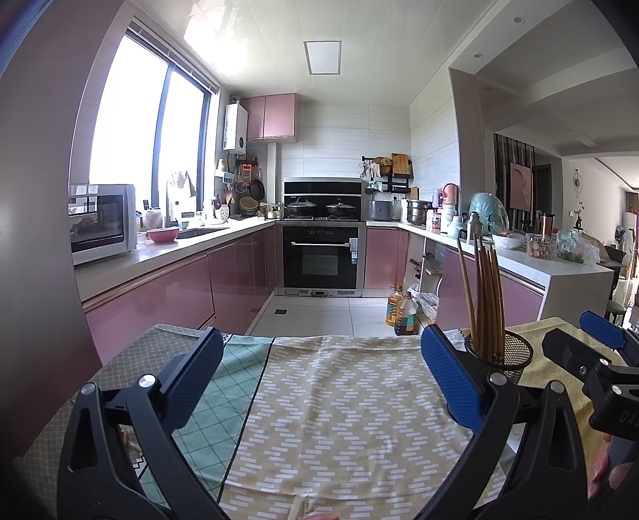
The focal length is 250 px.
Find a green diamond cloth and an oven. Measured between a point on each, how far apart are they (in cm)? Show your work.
Green diamond cloth: at (212, 411), depth ≈ 23.5 cm
Oven: at (323, 256), depth ≈ 250.2 cm
Difference in the image plane ≈ 25.7 cm
Depth difference = 250.2 - 23.5 = 226.7 cm
Distance = sqrt(difference in the image plane^2 + depth difference^2) = sqrt(25.7^2 + 226.7^2) = 228.2 cm
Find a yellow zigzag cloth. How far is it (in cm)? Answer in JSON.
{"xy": [339, 415], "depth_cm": 24.8}
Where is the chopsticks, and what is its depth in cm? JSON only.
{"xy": [485, 296], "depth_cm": 25.8}
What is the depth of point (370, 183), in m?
2.813
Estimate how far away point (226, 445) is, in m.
0.190
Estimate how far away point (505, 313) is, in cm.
73.6
